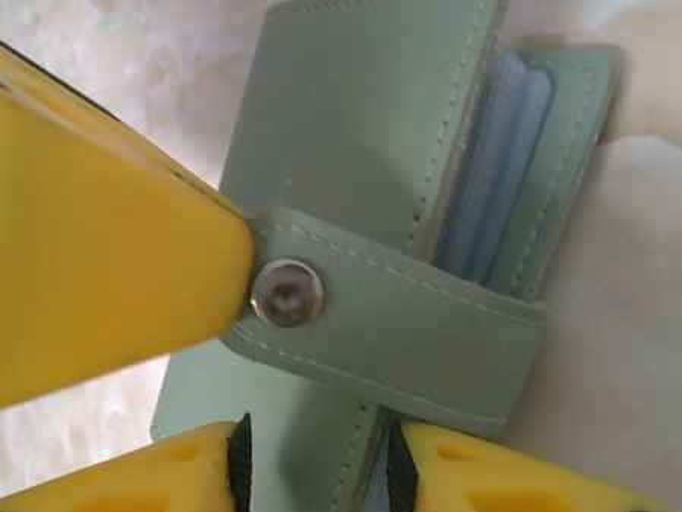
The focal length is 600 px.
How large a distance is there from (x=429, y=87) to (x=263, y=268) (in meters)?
0.039

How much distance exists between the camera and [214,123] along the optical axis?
0.560ft

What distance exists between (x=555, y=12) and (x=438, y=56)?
33 millimetres

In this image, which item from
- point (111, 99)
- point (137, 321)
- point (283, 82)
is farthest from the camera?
point (111, 99)

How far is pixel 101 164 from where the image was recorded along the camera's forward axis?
0.060 metres

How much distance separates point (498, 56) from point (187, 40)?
12.1 centimetres

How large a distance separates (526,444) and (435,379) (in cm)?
3.1

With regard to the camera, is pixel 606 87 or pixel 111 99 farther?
pixel 111 99

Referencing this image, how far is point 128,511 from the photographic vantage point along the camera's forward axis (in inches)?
2.79

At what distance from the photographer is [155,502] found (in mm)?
70

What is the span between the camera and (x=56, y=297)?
2.35 inches

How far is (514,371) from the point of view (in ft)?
0.289

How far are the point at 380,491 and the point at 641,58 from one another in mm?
85

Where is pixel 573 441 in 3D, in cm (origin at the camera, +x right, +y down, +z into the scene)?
(3.8, 3.0, 10.0)

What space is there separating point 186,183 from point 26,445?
0.199 metres

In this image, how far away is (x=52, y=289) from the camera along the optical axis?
0.059 m

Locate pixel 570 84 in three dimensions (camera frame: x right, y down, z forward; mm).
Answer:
(39, -29, 101)

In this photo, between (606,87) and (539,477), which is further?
(606,87)

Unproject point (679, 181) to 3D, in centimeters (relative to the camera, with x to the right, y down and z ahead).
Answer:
(5.2, -1.2, 9.3)

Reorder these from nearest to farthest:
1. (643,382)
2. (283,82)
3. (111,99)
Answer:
1. (643,382)
2. (283,82)
3. (111,99)

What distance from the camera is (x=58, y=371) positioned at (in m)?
0.062

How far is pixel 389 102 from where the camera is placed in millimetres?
96
